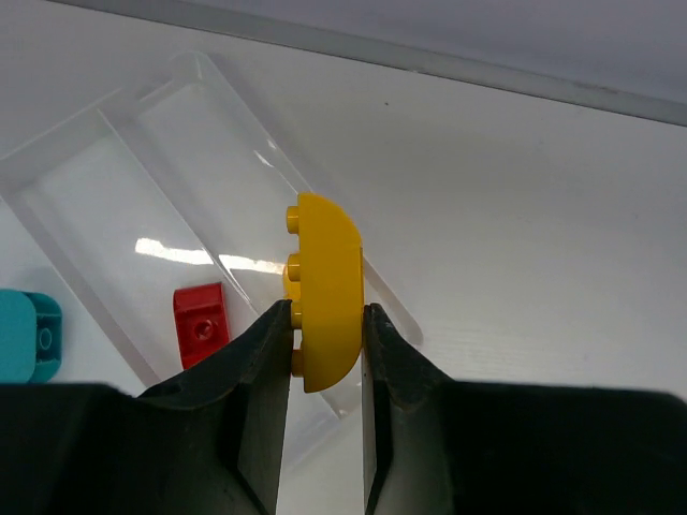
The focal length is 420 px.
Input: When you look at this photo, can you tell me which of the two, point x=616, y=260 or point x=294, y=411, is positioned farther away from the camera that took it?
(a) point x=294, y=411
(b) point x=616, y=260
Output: b
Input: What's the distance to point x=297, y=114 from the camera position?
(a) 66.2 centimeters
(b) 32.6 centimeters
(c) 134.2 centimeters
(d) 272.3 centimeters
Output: b
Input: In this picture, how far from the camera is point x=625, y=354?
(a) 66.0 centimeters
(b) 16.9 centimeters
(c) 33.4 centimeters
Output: c
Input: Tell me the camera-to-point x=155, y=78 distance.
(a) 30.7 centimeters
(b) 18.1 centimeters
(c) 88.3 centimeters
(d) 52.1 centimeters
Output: a
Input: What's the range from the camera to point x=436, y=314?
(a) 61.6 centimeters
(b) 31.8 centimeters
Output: b
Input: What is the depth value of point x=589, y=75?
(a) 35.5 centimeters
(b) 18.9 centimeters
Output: a
